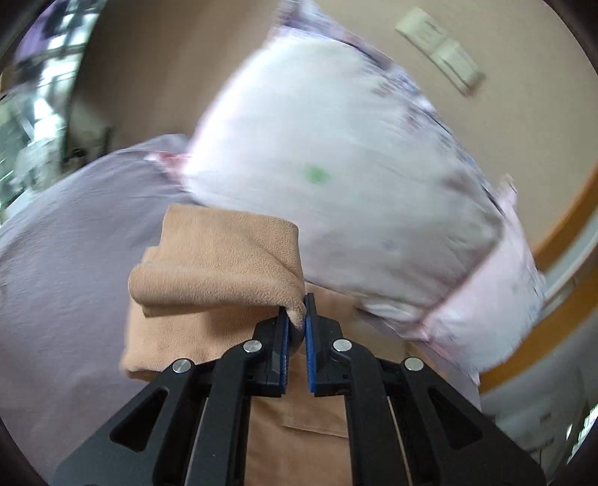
### So how far away from us is the point at [219, 137] in this picture?
approx. 0.287 metres

### How far into the scene is the garment at [224, 262], counting from the camera?
approx. 0.107 metres

### Figure out whether the point at [113, 182] or the point at [421, 272] is nearer the camera.
the point at [113, 182]

### What is the direct line distance between the point at [443, 356] and the point at [144, 84]?
approx. 1.061 metres

### is the point at [346, 357] nearer to camera compared to the point at [144, 84]
yep

### The point at [421, 272] to the garment at [224, 262], how far?
approx. 0.332 metres

### For the point at [299, 243] and the point at [443, 356], whose distance to the camera is larger?
the point at [443, 356]

